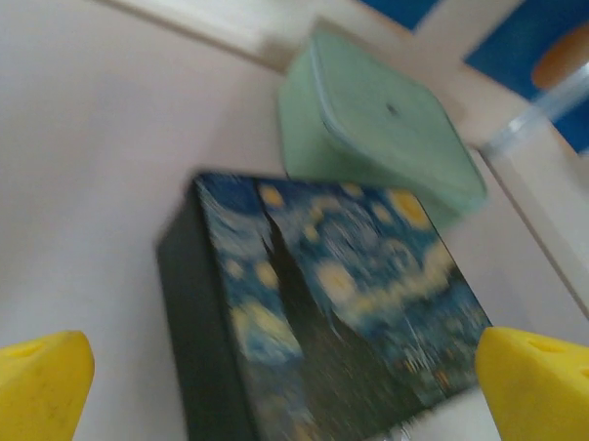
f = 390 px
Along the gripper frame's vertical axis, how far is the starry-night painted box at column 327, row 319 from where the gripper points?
89 mm down

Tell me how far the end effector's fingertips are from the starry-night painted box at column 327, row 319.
143 mm

